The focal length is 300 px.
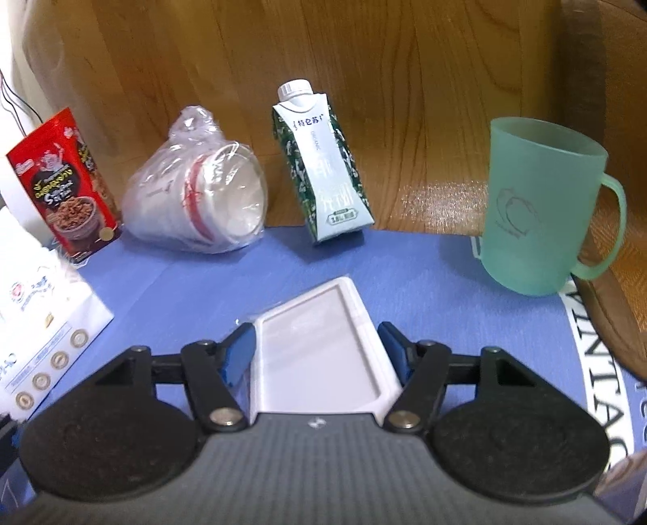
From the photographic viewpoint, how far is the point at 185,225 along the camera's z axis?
24.0 centimetres

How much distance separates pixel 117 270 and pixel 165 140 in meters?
0.18

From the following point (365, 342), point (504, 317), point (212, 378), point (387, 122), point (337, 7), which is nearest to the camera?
point (212, 378)

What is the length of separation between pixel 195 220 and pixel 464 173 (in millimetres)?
235

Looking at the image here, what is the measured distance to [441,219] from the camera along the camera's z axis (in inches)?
9.30

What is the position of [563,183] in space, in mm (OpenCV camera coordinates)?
(137, -41, 120)

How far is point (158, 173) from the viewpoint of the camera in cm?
25.7

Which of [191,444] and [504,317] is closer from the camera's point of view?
[191,444]

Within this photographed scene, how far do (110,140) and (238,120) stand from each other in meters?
0.25

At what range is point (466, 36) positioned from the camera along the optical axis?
0.17m

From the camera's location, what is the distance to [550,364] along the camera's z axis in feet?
0.39

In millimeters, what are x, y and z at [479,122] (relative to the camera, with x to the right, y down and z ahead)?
(140, -116, 211)

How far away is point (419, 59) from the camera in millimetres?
195

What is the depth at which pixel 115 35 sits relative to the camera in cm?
23.6

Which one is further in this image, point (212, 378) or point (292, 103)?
point (292, 103)

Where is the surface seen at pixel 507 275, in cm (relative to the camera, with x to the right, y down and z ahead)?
(12.6, 1.1, 16.8)

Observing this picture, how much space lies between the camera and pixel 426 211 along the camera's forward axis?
0.24m

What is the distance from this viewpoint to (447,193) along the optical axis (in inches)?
9.53

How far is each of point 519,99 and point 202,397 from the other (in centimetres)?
28.3

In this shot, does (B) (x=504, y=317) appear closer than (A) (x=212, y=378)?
No

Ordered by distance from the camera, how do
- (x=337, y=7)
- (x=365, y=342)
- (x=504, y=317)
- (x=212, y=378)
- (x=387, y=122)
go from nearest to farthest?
1. (x=212, y=378)
2. (x=365, y=342)
3. (x=504, y=317)
4. (x=337, y=7)
5. (x=387, y=122)

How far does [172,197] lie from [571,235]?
301 millimetres

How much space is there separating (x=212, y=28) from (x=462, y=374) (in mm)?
331
